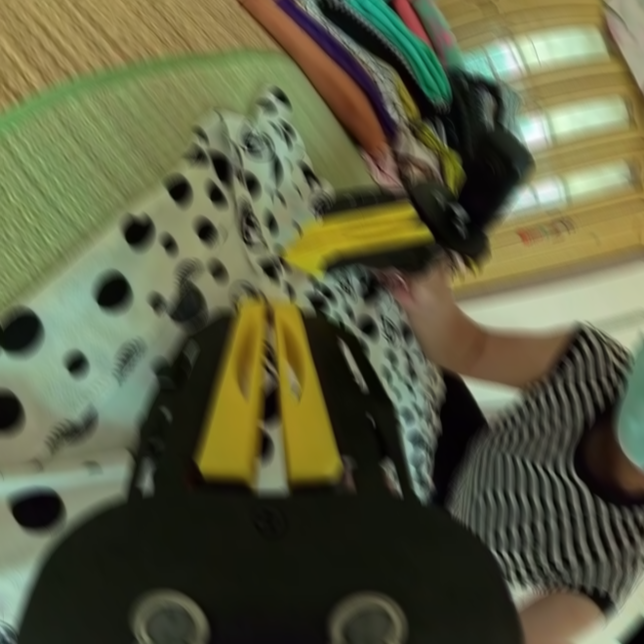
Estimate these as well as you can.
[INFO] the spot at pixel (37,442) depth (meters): 0.080
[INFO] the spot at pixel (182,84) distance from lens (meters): 0.187
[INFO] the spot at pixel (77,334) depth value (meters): 0.108
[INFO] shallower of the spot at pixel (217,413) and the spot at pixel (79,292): spot at pixel (217,413)
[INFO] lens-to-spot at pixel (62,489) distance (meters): 0.080
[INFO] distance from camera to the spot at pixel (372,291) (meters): 0.445
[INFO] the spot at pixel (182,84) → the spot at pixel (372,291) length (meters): 0.384
